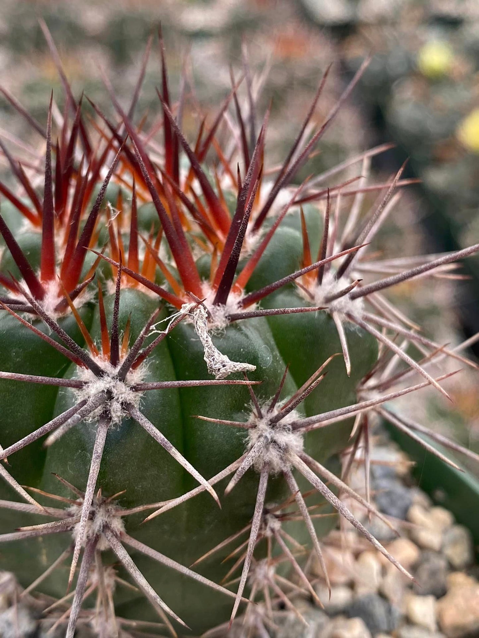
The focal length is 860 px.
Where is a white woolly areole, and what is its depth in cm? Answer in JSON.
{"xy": [54, 298], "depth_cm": 12.0}
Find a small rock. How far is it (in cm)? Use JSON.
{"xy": [335, 565], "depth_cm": 16.4}
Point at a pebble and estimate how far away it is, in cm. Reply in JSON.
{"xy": [375, 613], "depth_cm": 15.4}
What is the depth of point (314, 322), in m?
0.125
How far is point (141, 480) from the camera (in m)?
0.116
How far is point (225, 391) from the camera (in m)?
0.117
